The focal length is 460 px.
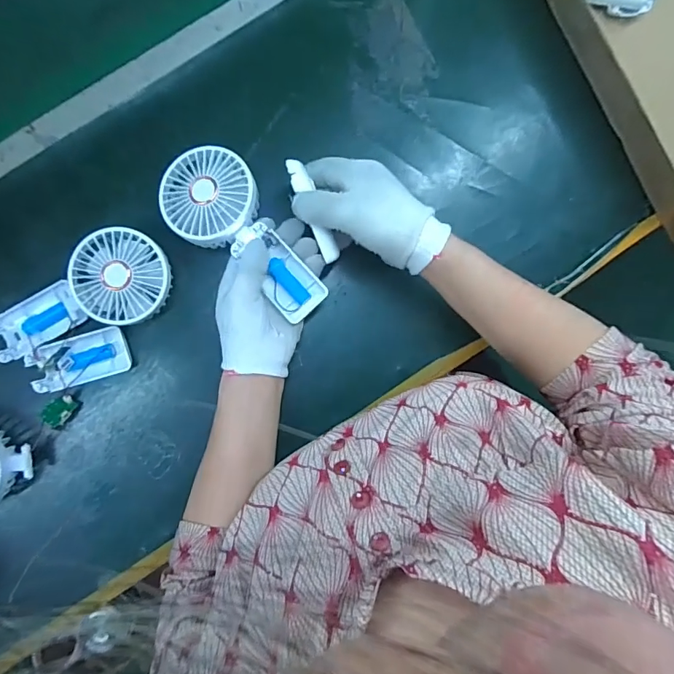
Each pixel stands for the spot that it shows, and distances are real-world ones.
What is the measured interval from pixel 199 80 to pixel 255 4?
0.10 meters

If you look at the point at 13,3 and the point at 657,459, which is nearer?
the point at 657,459

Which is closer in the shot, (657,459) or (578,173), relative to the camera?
(657,459)

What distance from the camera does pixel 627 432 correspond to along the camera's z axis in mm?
293

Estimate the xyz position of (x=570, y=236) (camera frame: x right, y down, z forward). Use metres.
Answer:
(0.246, -0.107, 0.505)

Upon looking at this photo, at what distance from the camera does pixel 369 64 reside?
0.47 meters

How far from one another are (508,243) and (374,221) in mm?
185

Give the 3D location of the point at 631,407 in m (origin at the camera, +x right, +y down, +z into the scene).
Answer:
(0.206, 0.050, 0.337)

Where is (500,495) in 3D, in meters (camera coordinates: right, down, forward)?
(0.096, 0.093, 0.278)

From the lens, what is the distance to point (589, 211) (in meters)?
0.51

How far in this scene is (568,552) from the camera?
0.780ft

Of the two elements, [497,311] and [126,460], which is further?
[126,460]

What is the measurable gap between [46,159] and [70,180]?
0.03m

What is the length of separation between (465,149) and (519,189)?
0.238ft

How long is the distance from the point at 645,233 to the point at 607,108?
5.33 inches

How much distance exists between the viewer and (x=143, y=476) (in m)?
0.45

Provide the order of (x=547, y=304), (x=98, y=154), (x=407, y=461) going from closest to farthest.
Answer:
(x=407, y=461), (x=547, y=304), (x=98, y=154)

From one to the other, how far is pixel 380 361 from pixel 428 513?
207 mm

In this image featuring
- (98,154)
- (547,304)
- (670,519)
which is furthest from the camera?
(98,154)

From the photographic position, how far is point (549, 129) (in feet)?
1.66

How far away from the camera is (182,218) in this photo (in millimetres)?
409

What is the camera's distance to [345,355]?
1.567 feet

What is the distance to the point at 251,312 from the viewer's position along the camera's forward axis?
1.273ft
